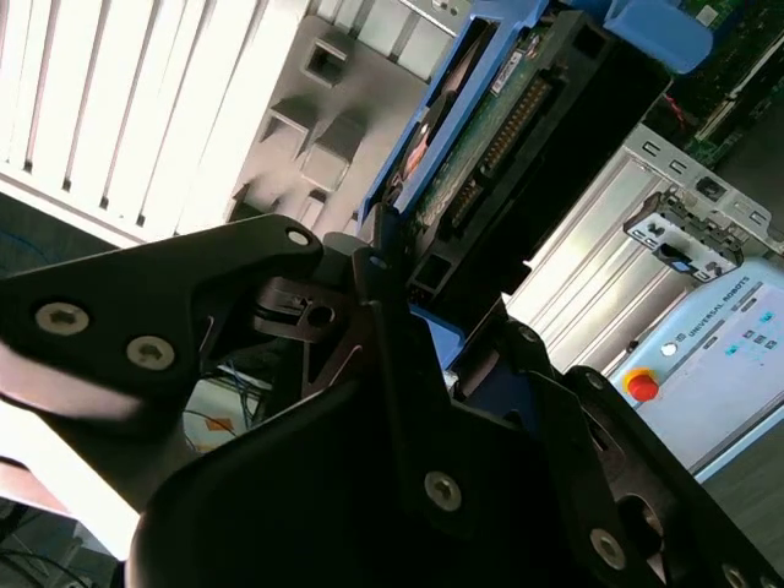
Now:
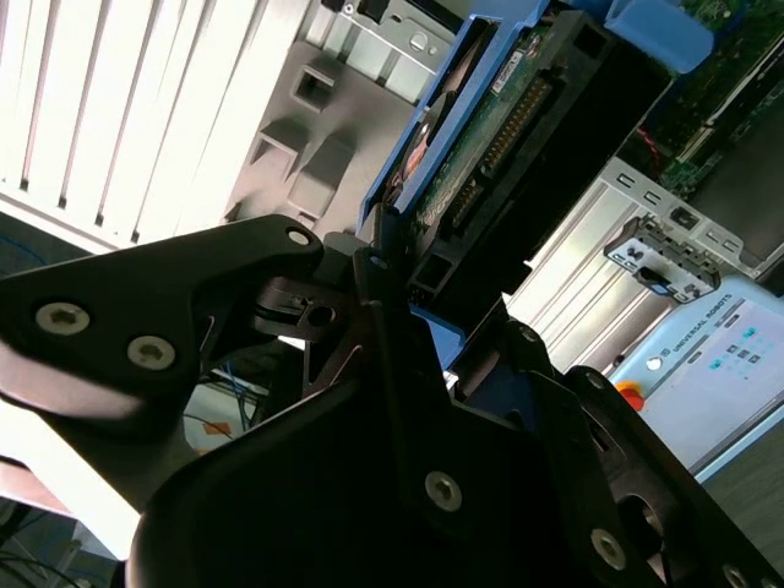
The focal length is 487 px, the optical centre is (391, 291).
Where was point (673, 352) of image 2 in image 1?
[688, 337]
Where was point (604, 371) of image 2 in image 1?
[615, 360]
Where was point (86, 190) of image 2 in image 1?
[89, 175]
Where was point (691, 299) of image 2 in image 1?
[712, 278]
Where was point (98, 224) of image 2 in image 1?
[103, 207]
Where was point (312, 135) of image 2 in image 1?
[323, 113]
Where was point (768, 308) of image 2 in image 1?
out of view
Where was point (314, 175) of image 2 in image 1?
[328, 147]
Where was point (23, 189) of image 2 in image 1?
[27, 171]
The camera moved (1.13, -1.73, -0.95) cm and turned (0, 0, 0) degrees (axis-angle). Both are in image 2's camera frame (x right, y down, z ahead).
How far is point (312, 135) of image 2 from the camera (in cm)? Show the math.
Same point in image 1: (323, 113)
Lens distortion: small
Without the rotation = (323, 113) rotated by (0, 0, 0) degrees = (323, 113)
Shift in y = 113 - 135 = -22 px
Pixels from centre = 113 - 291 = -178 px
Depth = (focal length * move down - pixels from centre * move ahead) / shift = (487 * (-1.73) - (-178) * (-0.95)) / (-22) = (-842.51 - 169.1) / (-22) = -1011.61 / (-22) = 46.0 cm
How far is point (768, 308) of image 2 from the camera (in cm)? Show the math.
Same point in image 1: out of view, so can't triangulate
Estimated depth: about 49.8 cm
